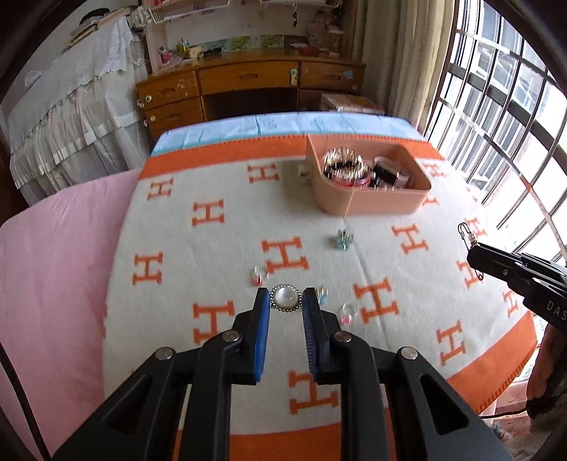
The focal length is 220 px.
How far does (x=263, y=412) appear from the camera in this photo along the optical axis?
6.04 inches

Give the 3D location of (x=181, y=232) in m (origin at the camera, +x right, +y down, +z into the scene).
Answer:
(-0.132, -0.011, 0.265)

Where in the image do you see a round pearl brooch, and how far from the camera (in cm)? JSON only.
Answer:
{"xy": [285, 299], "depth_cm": 12.8}

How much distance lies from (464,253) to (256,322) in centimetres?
32.7

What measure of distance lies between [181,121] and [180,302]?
43.99 inches

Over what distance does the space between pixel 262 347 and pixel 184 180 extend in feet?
1.049

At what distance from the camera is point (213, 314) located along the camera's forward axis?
20.7cm

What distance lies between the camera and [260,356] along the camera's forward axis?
0.075 meters

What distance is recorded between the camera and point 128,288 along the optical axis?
218 mm

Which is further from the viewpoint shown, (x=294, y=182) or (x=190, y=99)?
(x=190, y=99)

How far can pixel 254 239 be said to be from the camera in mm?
259

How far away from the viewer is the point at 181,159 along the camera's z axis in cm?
35.9

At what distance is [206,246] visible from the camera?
253 millimetres

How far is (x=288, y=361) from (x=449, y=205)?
358 millimetres

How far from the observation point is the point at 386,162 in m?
0.326

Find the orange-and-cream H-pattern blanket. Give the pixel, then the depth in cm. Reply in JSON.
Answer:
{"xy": [198, 184], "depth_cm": 31.5}

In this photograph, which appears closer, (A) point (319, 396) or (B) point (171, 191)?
(A) point (319, 396)

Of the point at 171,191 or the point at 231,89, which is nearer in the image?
the point at 171,191

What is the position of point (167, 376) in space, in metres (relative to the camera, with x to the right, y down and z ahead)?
(-0.039, 0.046, 0.056)
